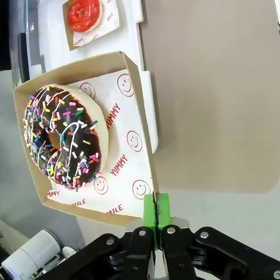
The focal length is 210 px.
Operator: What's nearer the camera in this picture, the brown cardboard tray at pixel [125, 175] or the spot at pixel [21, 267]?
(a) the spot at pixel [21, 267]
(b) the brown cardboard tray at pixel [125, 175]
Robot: b
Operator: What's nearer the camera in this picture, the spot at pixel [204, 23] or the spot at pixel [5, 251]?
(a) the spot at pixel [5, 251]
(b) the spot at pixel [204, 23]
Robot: b
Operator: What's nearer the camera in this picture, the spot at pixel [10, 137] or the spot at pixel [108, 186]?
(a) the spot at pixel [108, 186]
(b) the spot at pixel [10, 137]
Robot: a
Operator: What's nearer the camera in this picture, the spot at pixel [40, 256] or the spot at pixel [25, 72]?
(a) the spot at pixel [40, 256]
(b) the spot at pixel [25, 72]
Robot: b
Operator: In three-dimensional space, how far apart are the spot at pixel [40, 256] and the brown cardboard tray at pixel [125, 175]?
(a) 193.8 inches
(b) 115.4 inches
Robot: b
